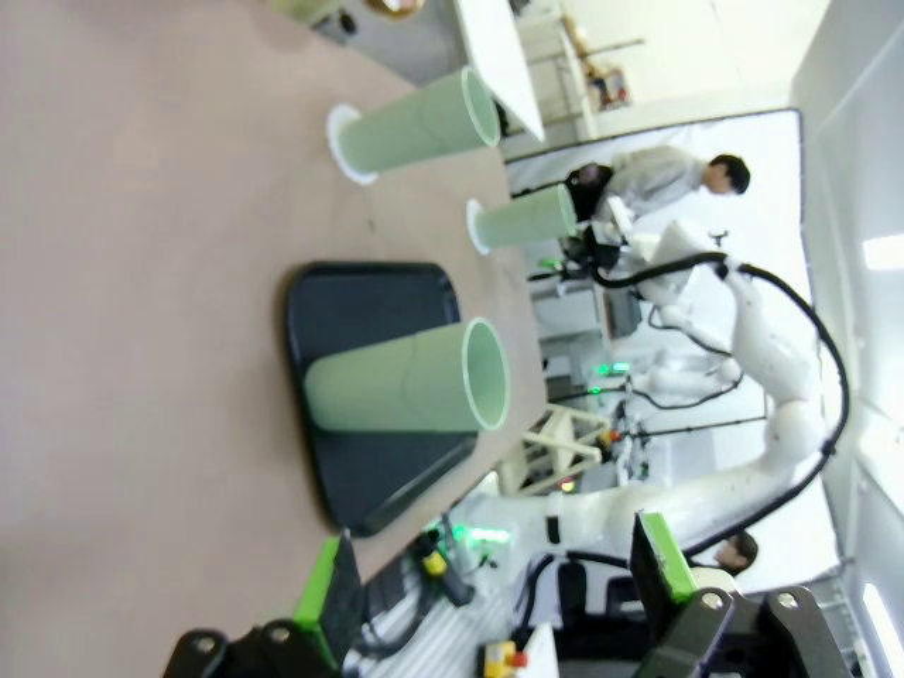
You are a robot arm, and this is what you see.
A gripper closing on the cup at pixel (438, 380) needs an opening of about 0.071 m.
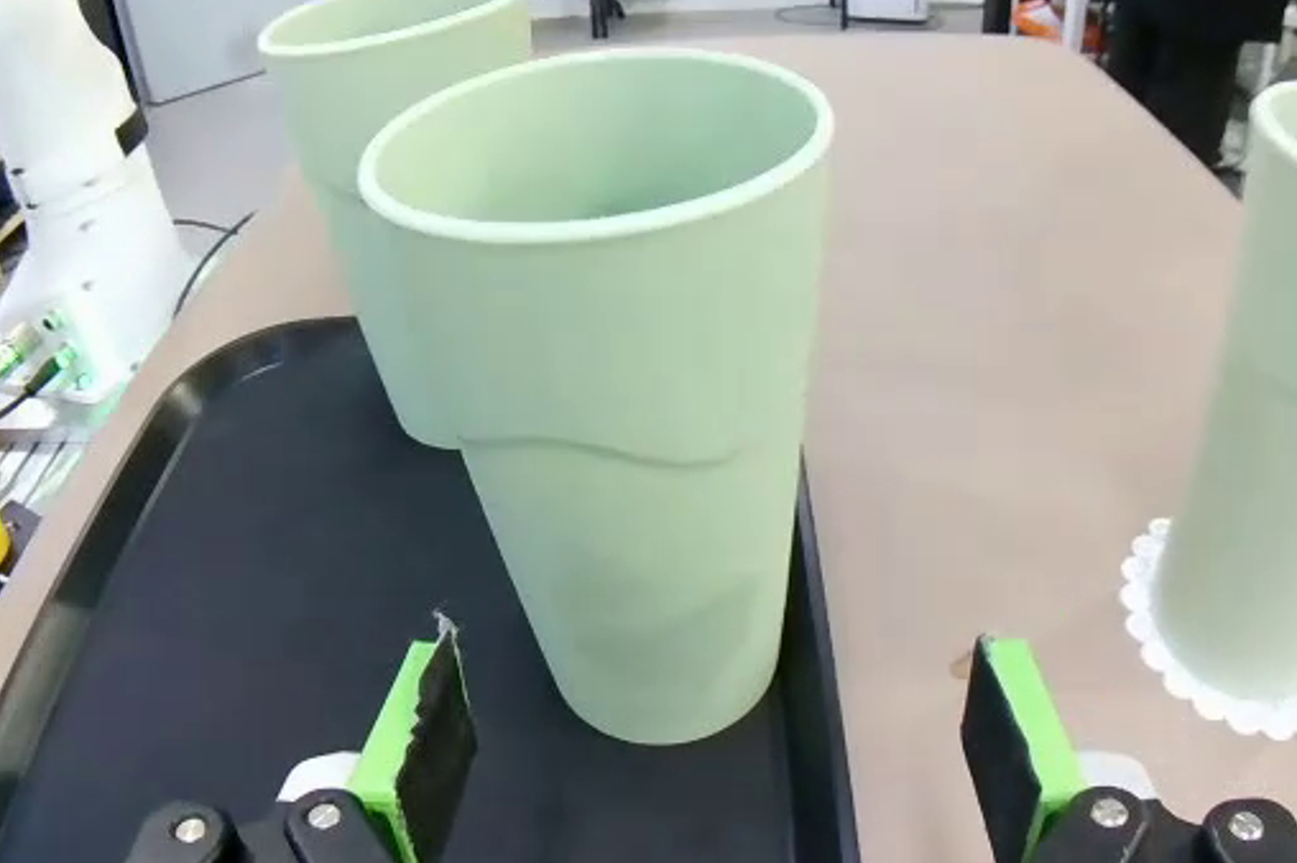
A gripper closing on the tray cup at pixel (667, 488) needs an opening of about 0.074 m.
